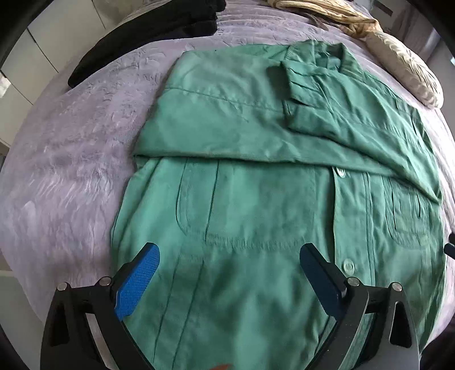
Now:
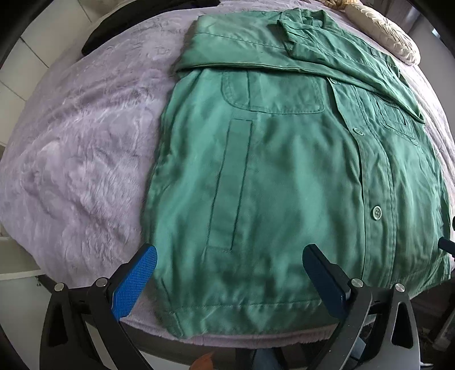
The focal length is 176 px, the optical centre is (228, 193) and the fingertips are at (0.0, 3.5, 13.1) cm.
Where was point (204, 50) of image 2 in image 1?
[167, 124]
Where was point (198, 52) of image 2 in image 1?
[157, 130]
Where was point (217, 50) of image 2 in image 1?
[185, 124]
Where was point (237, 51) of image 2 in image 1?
[212, 123]
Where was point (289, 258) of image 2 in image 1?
out of view
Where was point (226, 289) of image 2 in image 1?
out of view
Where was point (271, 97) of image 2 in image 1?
[240, 216]
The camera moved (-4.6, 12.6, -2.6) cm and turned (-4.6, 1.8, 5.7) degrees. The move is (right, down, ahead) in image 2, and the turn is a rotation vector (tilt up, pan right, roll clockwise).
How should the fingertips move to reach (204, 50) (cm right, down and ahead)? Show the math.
In image 1: (167, 124)
Lens distortion: too large to triangulate
Depth by eye ≈ 18.9 cm
Right of the camera ≈ -3.4 cm
Down from the camera ≈ -20.7 cm
Offset = (right, down, depth) - fingertips = (-3.4, -20.7, 18.9) - (0.0, 3.5, 13.1) = (-3.4, -24.2, 5.8) cm
Between the fingers? no
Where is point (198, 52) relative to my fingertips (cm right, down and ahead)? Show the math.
In image 1: (157, 130)
Lens distortion: too large to triangulate
Depth by eye ≈ 18.9 cm
Right of the camera ≈ -4.3 cm
Down from the camera ≈ -20.3 cm
Offset = (right, down, depth) - fingertips = (-4.3, -20.3, 18.9) - (0.0, 3.5, 13.1) = (-4.3, -23.8, 5.8) cm
Between the fingers? no
